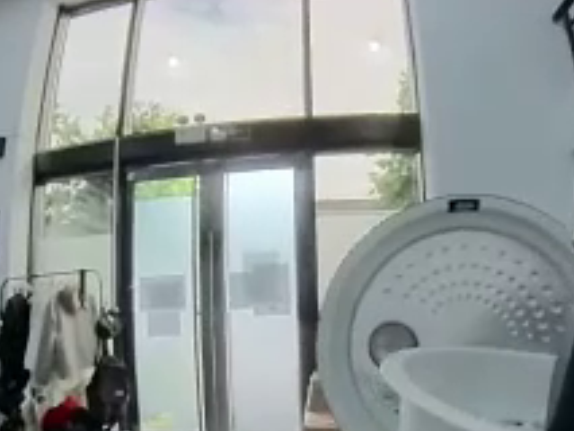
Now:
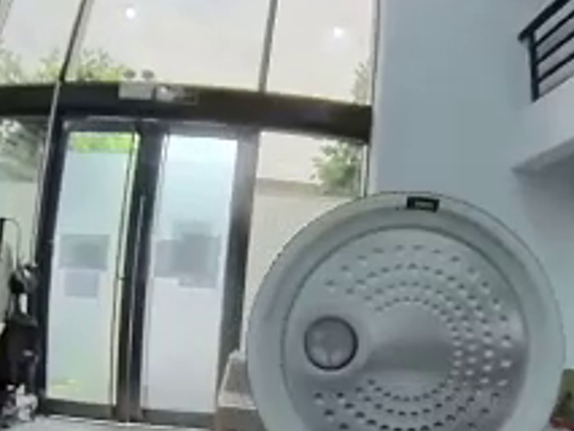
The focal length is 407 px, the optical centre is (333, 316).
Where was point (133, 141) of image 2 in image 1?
[195, 183]
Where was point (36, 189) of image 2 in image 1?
[110, 240]
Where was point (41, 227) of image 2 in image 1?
[119, 274]
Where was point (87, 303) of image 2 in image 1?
[170, 340]
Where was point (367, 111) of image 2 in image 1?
[415, 119]
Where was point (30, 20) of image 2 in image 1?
[81, 82]
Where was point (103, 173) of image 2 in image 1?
[171, 217]
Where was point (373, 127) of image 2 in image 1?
[422, 135]
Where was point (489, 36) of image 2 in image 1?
[522, 23]
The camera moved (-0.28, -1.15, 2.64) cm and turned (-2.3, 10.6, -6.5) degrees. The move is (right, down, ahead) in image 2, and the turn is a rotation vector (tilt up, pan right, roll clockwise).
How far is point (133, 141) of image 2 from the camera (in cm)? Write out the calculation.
In image 1: (195, 183)
Lens distortion: too large to triangulate
Estimated depth ≈ 328.4 cm
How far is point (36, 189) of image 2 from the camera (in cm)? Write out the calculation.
In image 1: (110, 240)
Lens distortion: too large to triangulate
Estimated depth ≈ 317.6 cm
